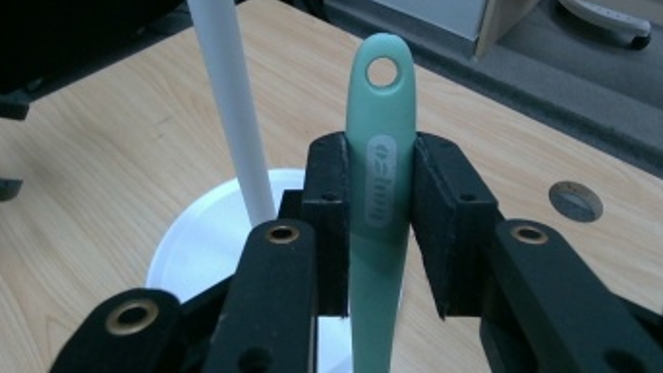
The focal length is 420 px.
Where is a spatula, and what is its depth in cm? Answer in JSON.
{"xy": [379, 200], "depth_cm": 10.7}
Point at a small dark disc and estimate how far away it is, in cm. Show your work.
Pixel: (575, 198)
Edge pixels: (551, 201), (600, 201)
Size in the image = 600 - 551 = 49 px
Actual size ≈ 4.7 cm
Depth = focal length · actual size / size in the image = 420 · 4.7 / 49 = 40.3 cm
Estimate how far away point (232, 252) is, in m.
0.36
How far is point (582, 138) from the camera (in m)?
1.36
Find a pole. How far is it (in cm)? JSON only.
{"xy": [221, 55], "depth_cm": 18.4}
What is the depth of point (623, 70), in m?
1.61
